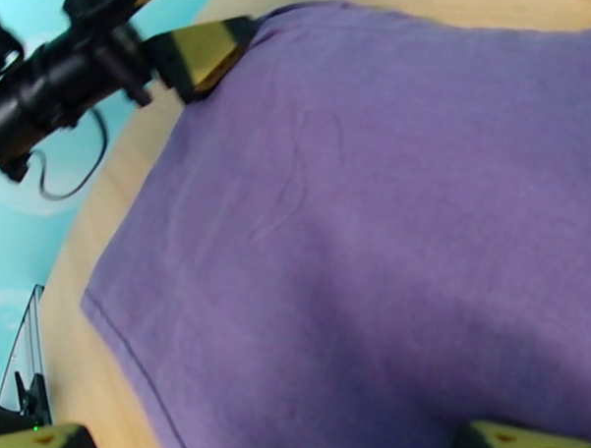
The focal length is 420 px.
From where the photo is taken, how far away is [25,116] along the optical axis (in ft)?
0.671

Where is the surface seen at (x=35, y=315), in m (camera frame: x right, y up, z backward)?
(-0.387, -0.132, -0.515)

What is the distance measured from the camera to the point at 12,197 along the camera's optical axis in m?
0.520

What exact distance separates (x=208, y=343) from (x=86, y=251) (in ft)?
1.006

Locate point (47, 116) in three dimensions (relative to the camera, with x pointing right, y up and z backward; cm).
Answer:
(-15.0, 6.9, -21.2)

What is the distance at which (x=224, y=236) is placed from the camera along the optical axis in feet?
0.708

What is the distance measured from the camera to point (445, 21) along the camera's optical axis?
19.1cm

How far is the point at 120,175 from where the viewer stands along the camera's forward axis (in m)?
0.436

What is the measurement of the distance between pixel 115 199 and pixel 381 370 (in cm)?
36.7

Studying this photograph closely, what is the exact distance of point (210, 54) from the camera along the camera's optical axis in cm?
27.1

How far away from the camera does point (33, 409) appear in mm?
360

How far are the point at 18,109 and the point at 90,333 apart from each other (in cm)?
21.6

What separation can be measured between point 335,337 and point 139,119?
0.424 meters

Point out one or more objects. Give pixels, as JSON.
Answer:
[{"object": "purple cloth", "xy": [384, 235]}]

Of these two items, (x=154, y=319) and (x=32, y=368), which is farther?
(x=32, y=368)

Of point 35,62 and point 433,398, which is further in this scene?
point 35,62

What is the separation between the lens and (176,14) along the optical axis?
573 mm

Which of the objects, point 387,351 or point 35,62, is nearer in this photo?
point 387,351
